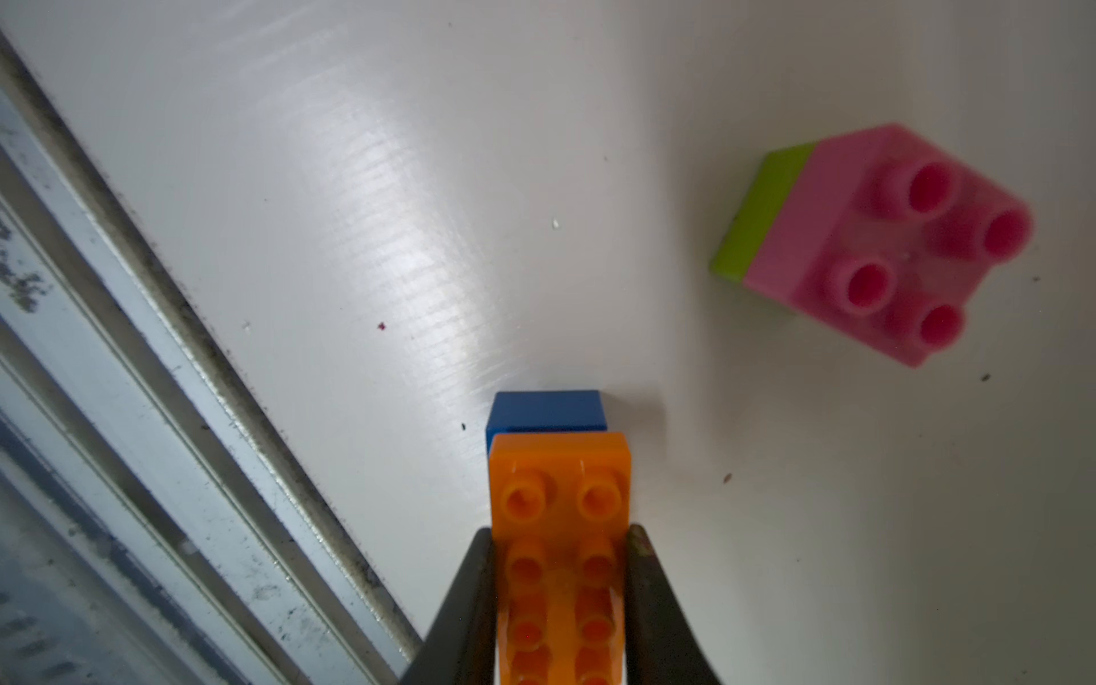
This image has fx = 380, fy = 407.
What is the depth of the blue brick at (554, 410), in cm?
11.0
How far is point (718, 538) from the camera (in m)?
0.14
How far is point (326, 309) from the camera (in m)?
0.11
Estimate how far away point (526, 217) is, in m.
0.10
